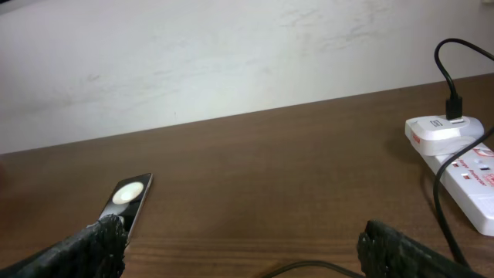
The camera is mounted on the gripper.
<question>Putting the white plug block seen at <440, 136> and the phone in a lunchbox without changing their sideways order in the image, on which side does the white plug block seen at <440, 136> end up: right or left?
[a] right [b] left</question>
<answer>[a]</answer>
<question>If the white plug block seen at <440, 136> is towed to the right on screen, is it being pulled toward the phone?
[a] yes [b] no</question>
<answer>[b]</answer>
